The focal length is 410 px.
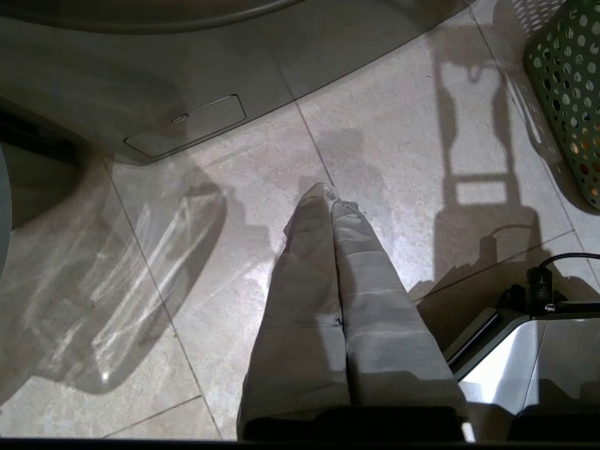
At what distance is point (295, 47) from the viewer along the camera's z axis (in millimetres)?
509

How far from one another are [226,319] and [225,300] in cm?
3.2

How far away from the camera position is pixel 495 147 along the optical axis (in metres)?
0.698

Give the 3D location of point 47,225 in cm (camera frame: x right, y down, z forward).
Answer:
(-43.4, 0.2, 68.7)

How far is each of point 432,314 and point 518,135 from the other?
337 mm

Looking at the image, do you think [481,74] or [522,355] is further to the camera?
[481,74]

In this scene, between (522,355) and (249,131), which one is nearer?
(522,355)

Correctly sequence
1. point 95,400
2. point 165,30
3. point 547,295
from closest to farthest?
1. point 165,30
2. point 547,295
3. point 95,400

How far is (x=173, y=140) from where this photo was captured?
0.615m

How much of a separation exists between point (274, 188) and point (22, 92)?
0.393 meters

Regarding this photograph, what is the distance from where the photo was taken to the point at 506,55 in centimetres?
70.6

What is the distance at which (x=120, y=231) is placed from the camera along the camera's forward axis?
688mm

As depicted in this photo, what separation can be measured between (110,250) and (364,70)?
1.745 ft

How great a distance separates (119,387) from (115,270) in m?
0.198

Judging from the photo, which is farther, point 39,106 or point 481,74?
point 481,74

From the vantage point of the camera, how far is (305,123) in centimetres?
69.8

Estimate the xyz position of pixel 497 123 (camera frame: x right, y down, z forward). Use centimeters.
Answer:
(33.6, -17.3, 70.0)

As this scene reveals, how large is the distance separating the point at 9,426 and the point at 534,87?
41.80 inches

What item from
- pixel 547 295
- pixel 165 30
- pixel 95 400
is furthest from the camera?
pixel 95 400

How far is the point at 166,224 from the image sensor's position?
2.261ft

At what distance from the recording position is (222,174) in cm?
69.4

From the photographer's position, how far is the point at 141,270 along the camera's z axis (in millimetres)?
686

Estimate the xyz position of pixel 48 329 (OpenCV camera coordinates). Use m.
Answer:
(-0.430, 0.178, 0.681)
